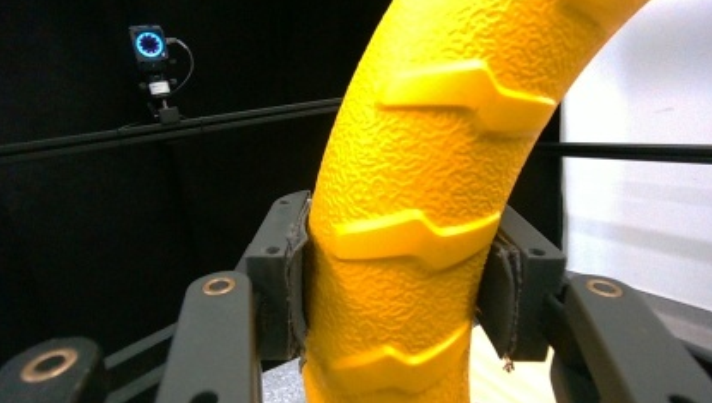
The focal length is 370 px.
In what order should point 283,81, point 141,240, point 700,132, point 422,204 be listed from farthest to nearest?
point 700,132
point 283,81
point 141,240
point 422,204

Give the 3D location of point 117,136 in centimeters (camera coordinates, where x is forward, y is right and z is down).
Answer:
(85.8, -55.2, -15.1)

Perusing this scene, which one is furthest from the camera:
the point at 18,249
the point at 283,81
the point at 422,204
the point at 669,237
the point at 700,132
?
the point at 669,237

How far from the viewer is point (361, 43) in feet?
4.102

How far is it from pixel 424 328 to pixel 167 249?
1.125 metres

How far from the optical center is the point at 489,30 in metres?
0.057

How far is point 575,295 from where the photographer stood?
2.59 inches

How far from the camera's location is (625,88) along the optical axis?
1408 millimetres

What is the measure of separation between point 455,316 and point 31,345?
1.203 metres

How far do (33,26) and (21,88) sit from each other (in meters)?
0.137

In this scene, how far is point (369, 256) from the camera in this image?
0.070 metres

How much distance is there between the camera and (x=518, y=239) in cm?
7.8

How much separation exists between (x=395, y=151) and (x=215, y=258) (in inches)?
45.92

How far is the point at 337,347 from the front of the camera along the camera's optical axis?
0.257 ft

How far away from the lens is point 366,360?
0.076 meters

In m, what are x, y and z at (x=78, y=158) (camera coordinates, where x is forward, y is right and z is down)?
(0.896, -0.673, -0.104)

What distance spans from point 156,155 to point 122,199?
144 millimetres

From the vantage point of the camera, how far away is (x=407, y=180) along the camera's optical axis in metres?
0.065

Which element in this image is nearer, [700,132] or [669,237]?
[700,132]

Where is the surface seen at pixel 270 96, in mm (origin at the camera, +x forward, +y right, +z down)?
(1112, -256, -313)

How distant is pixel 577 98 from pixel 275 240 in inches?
71.42

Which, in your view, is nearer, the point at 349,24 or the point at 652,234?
the point at 349,24

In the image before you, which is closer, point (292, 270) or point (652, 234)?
point (292, 270)
